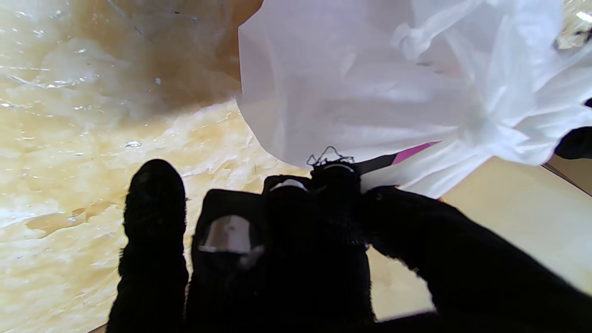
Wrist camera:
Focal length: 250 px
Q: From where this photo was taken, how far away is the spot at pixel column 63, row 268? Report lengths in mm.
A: It's about 243 mm away.
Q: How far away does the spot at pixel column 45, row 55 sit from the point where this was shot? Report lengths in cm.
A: It's 11.9 cm away.
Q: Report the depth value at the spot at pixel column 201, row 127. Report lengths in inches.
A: About 7.7 in from the camera.
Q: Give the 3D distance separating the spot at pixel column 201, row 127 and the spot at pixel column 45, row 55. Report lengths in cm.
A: That's roughly 9.5 cm.
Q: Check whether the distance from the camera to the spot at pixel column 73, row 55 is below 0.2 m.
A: yes
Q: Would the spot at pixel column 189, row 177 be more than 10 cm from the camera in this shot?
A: yes
